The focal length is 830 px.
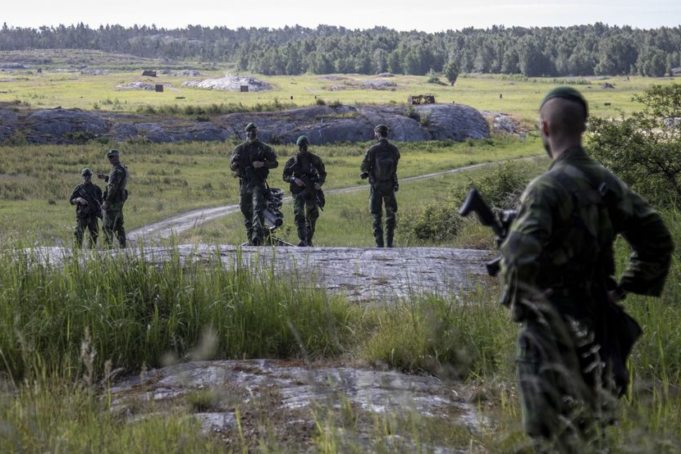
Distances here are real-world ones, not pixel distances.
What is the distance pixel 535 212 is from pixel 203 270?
3.93m

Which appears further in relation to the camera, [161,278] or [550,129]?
[161,278]

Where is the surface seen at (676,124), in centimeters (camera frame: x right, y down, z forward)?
(479, -148, 1216)

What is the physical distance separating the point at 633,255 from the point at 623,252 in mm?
5142

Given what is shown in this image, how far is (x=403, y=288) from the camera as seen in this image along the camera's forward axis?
7.98m

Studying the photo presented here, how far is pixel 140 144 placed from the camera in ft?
184

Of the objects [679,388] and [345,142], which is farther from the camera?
[345,142]

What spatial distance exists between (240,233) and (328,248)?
8.44 m

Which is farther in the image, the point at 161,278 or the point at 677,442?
the point at 161,278

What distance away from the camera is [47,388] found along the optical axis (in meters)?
4.18

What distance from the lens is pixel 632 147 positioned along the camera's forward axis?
11.8 meters

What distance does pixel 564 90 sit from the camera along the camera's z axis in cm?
354

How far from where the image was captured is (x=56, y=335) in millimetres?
5658

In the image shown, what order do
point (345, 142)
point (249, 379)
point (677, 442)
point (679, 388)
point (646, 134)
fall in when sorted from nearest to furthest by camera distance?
point (677, 442) → point (679, 388) → point (249, 379) → point (646, 134) → point (345, 142)

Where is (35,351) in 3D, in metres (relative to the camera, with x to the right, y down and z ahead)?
(-1.67, 0.69, 4.48)

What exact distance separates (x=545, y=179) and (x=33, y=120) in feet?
202

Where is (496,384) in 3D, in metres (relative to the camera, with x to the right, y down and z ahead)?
(0.92, 0.93, 5.02)

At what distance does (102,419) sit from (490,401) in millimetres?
2205

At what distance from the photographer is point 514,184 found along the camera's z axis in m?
18.7

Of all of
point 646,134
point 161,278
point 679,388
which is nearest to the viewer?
point 679,388

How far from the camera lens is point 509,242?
3411 millimetres

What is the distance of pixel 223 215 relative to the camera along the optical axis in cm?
2457

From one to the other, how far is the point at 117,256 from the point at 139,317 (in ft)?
2.48
